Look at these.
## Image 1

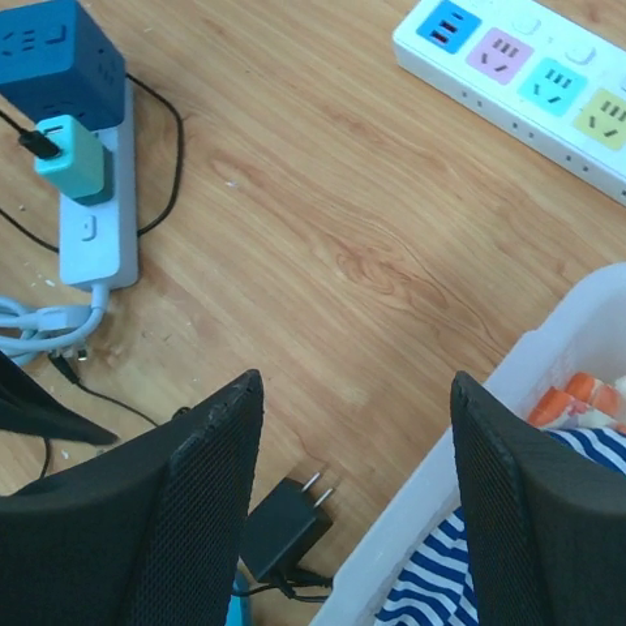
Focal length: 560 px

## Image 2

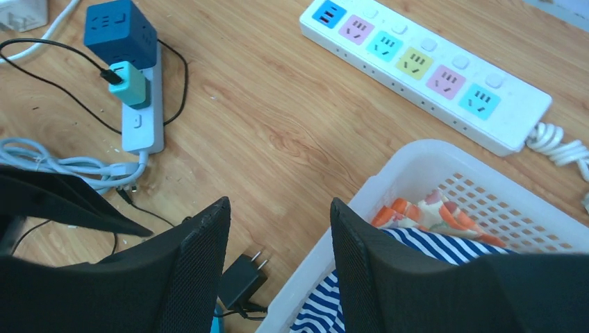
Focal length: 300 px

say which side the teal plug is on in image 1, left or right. Left.
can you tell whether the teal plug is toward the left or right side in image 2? Left.
